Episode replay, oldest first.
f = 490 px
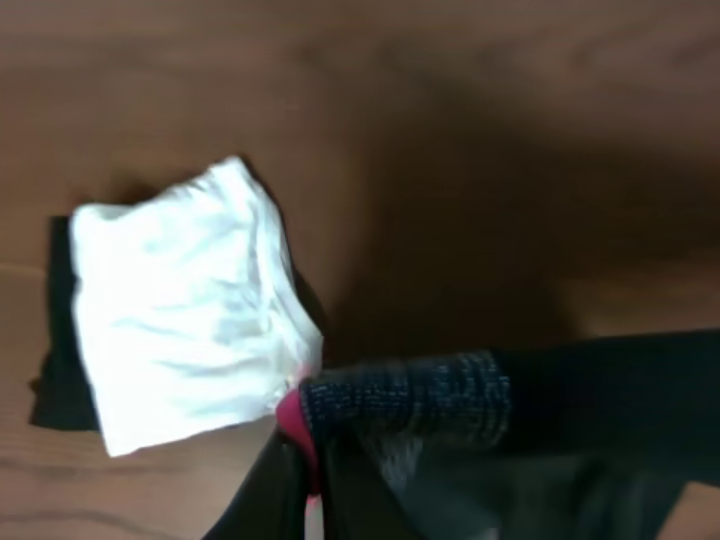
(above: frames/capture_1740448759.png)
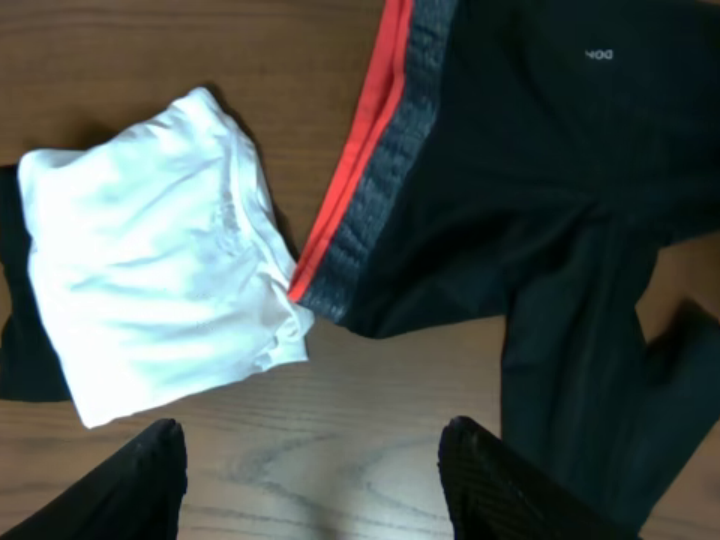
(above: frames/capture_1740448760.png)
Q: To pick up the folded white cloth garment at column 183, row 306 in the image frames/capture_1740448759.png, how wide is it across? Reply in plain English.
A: Approximately 19.1 centimeters.
